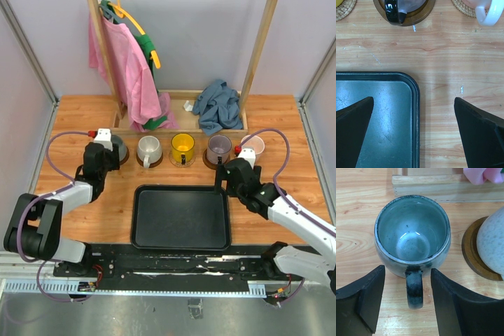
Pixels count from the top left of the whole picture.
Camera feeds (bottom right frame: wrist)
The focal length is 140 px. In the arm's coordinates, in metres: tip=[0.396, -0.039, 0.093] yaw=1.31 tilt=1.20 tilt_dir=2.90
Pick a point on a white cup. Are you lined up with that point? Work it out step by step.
White cup: pixel (498, 241)
Going straight down, the gripper lands at: (407, 270)
Error right in the picture ≈ 0.103 m
Error up in the picture ≈ 0.034 m
Picture right, in the arm's axes = (cos(yaw), sin(yaw)) = (cos(1.31), sin(1.31)) = (0.258, 0.966)
Picture up, in the arm's axes = (-sin(yaw), cos(yaw)) = (-0.966, 0.258)
Move = error right × picture right + error up × picture up = 0.103 × (0.258, 0.966) + 0.034 × (-0.966, 0.258) = (-0.006, 0.108) m
Goal = tip + move = (0.396, -0.039) + (-0.006, 0.108) = (0.390, 0.069) m
Length of the move = √((-0.006)² + 0.108²) = 0.108 m
Lined up (within 0.02 m)? 0.108 ≥ 0.02, so no
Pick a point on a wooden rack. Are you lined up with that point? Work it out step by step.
Wooden rack: pixel (444, 187)
Going straight down, the gripper lands at: (407, 270)
Error right in the picture ≈ 0.055 m
Error up in the picture ≈ 0.140 m
Picture right, in the arm's axes = (cos(yaw), sin(yaw)) = (cos(1.31), sin(1.31)) = (0.258, 0.966)
Picture up, in the arm's axes = (-sin(yaw), cos(yaw)) = (-0.966, 0.258)
Move = error right × picture right + error up × picture up = 0.055 × (0.258, 0.966) + 0.140 × (-0.966, 0.258) = (-0.121, 0.089) m
Goal = tip + move = (0.396, -0.039) + (-0.121, 0.089) = (0.275, 0.050) m
Length of the move = √((-0.121)² + 0.089²) = 0.150 m
Lined up (within 0.02 m)? 0.150 ≥ 0.02, so no
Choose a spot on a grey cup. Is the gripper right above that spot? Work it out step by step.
Grey cup: pixel (411, 235)
Going straight down, the gripper lands at: (407, 270)
Error right in the picture ≈ 0.002 m
Error up in the picture ≈ 0.067 m
Picture right, in the arm's axes = (cos(yaw), sin(yaw)) = (cos(1.31), sin(1.31)) = (0.258, 0.966)
Picture up, in the arm's axes = (-sin(yaw), cos(yaw)) = (-0.966, 0.258)
Move = error right × picture right + error up × picture up = 0.002 × (0.258, 0.966) + 0.067 × (-0.966, 0.258) = (-0.064, 0.019) m
Goal = tip + move = (0.396, -0.039) + (-0.064, 0.019) = (0.332, -0.020) m
Length of the move = √((-0.064)² + 0.019²) = 0.067 m
Lined up (within 0.02 m)? 0.067 ≥ 0.02, so no
